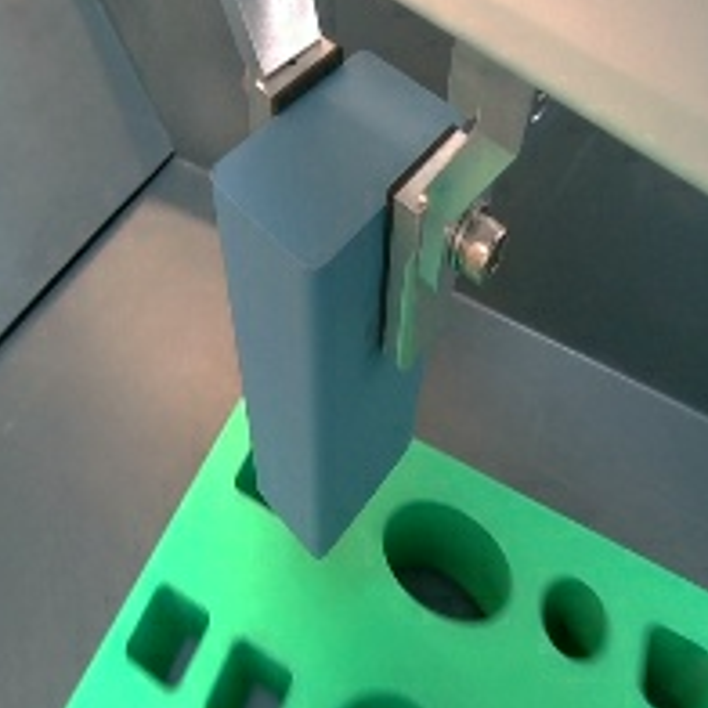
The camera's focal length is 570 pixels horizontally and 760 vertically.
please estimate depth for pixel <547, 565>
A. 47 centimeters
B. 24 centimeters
B
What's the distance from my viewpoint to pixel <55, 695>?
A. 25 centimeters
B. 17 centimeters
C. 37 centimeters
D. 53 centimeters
A
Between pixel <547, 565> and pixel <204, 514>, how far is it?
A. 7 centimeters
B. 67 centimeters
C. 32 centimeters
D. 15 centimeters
D
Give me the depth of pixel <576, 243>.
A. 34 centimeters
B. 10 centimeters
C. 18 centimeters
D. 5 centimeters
A
